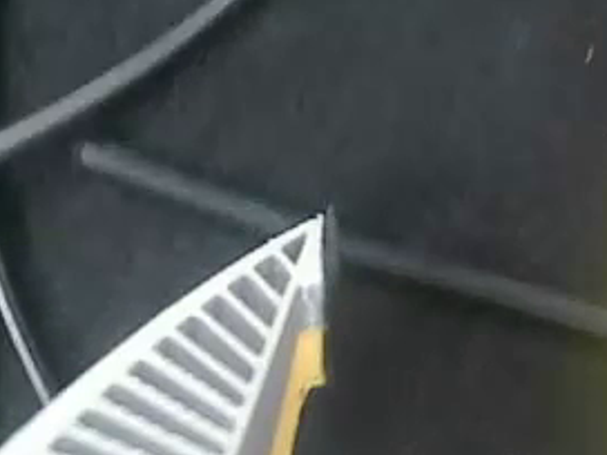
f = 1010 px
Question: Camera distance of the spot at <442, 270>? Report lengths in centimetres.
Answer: 15.1 cm.

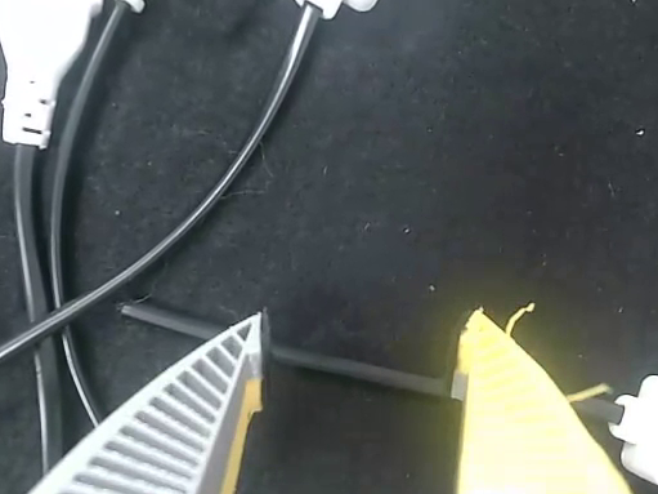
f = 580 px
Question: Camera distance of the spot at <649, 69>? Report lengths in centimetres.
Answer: 17.8 cm.

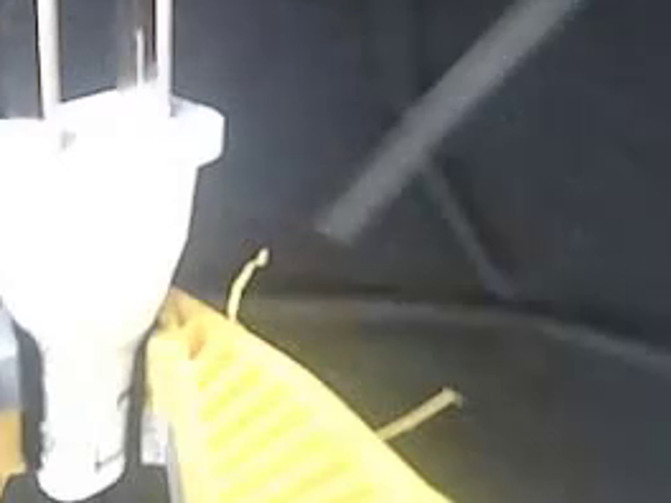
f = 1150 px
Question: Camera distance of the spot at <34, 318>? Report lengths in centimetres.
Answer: 11.7 cm.

